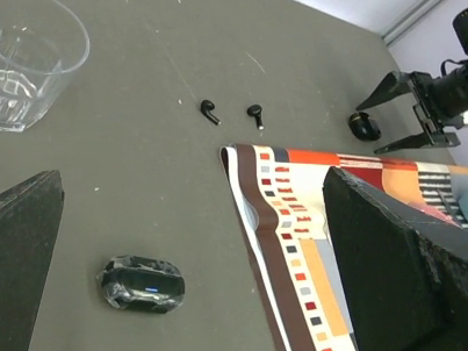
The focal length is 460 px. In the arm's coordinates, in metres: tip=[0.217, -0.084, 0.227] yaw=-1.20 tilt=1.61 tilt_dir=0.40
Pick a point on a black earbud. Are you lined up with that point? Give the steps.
Black earbud: at (207, 107)
Going straight down, the gripper lands at: (18, 350)
Offset right in the picture: about 0.138 m
Offset up in the picture: about 0.275 m
Picture right, in the arm's axes = (cos(yaw), sin(yaw)) = (cos(-1.20), sin(-1.20)) = (0.362, -0.932)
Picture up, in the arm's axes = (-sin(yaw), cos(yaw)) = (0.932, 0.362)
Move = offset right * picture right + offset up * picture up = 0.138 * (0.362, -0.932) + 0.275 * (0.932, 0.362) = (0.306, -0.029) m
Goal = tip + move = (0.217, -0.084) + (0.306, -0.029) = (0.523, -0.113) m
Length of the move = sqrt(0.306^2 + (-0.029)^2) = 0.307 m
Lined up (within 0.02 m)? 0.307 >= 0.02, so no
